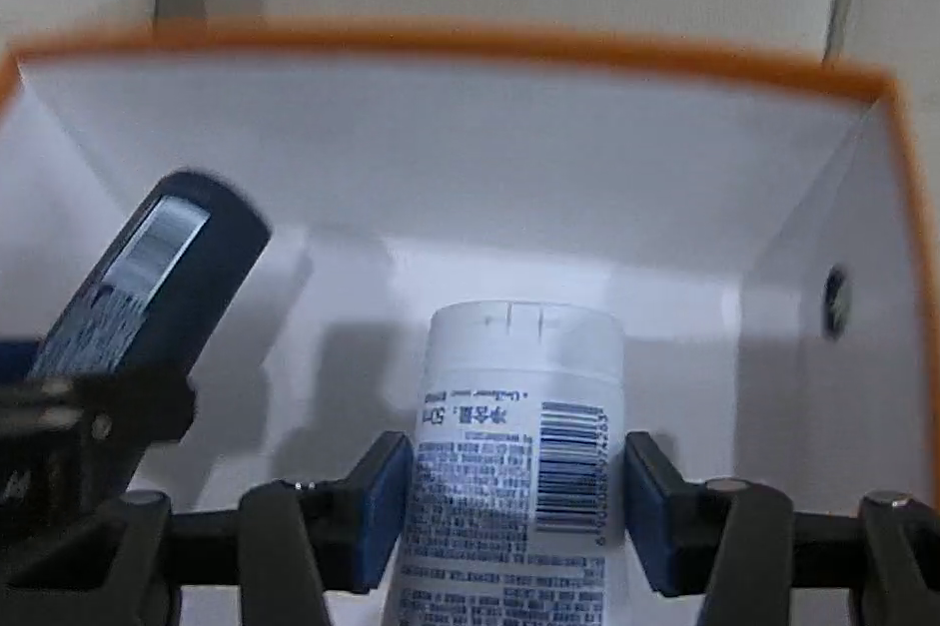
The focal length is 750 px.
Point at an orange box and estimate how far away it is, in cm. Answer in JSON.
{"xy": [920, 319], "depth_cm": 15.7}
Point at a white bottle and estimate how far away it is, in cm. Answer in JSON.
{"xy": [515, 449], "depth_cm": 12.1}
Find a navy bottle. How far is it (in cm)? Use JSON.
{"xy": [161, 290], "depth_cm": 17.1}
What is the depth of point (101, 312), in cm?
16.5
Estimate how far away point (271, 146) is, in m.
0.242
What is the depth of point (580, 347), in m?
0.131
